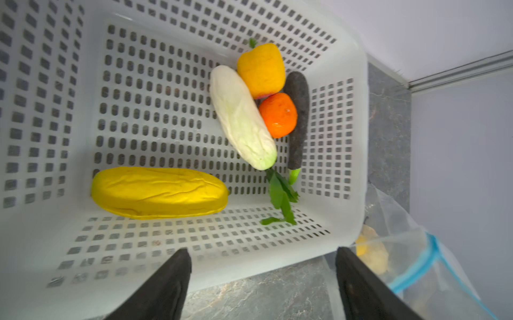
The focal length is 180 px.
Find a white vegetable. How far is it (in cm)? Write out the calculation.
Position in the image: (244, 128)
Edge pixels: (222, 127), (257, 109)
Span in the image = √((257 − 222)² + (127 − 109)²) = 39 px
Real span ≈ 4.8 cm
Distance from the camera = focal length × real span / span in the image = 180 × 4.8 / 39 = 22.2 cm
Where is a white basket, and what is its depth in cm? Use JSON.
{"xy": [105, 67], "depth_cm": 18.7}
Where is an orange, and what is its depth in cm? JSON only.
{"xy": [276, 109], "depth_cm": 24.0}
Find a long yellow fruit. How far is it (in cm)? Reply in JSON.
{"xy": [136, 192], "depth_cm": 16.1}
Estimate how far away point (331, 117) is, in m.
0.268
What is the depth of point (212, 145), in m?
0.239
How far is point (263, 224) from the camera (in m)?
0.216
